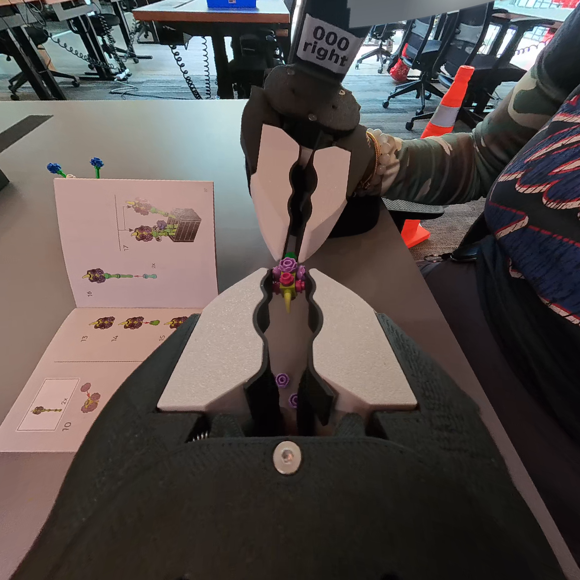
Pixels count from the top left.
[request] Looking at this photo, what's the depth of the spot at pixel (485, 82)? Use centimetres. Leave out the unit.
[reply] 182.4
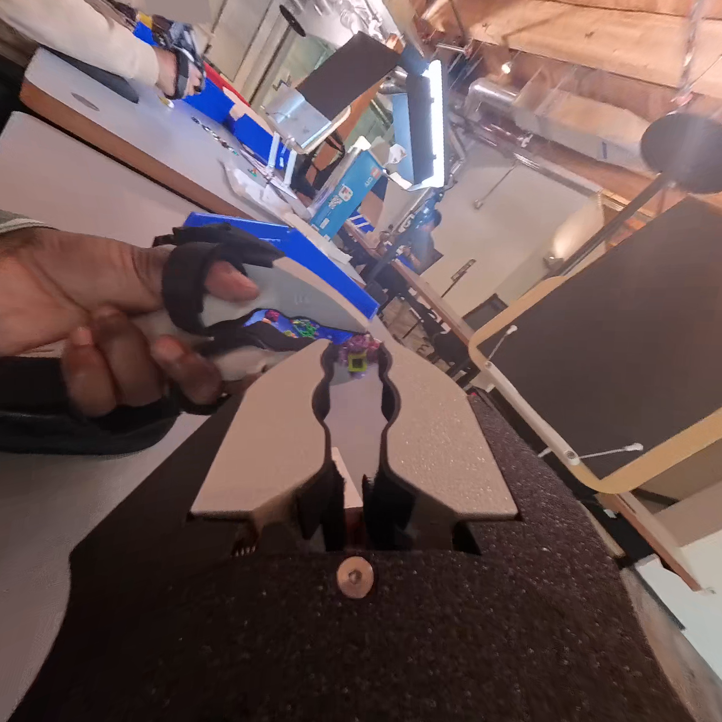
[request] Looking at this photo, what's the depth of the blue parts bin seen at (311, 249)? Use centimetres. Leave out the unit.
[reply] 56.7
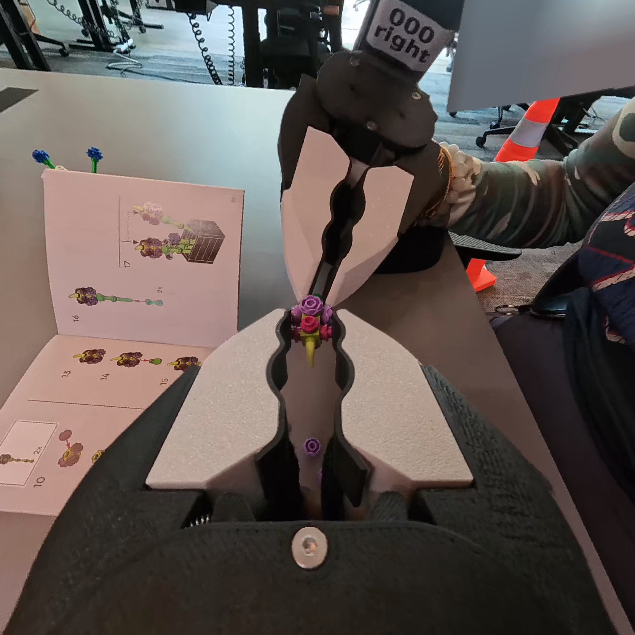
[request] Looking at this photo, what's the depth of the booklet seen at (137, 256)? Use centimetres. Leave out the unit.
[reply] 19.2
